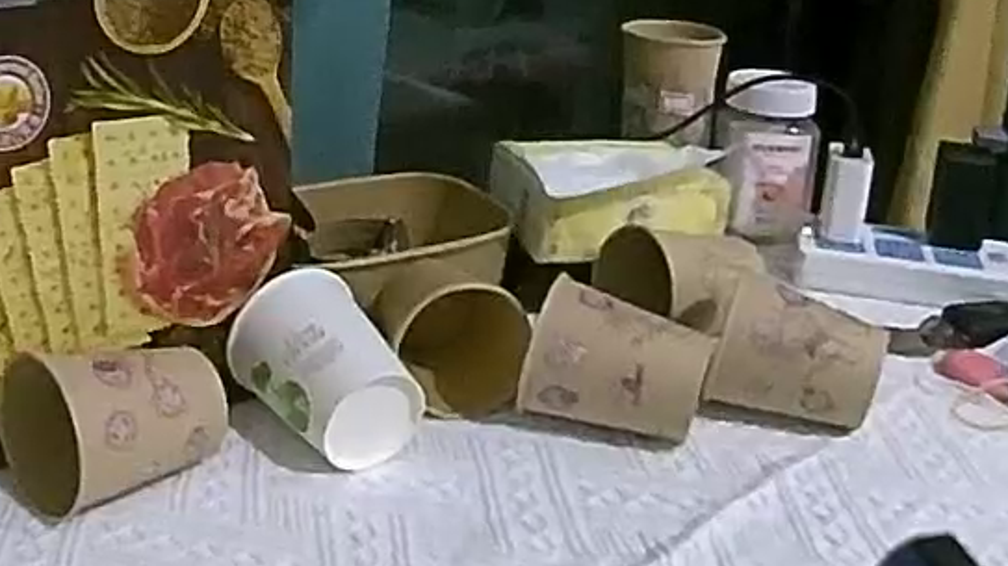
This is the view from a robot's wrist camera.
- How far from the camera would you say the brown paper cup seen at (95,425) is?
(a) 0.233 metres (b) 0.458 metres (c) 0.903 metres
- (b) 0.458 metres
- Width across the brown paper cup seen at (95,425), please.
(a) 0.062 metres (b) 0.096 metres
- (a) 0.062 metres
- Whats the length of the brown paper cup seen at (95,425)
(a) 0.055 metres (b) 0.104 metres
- (b) 0.104 metres
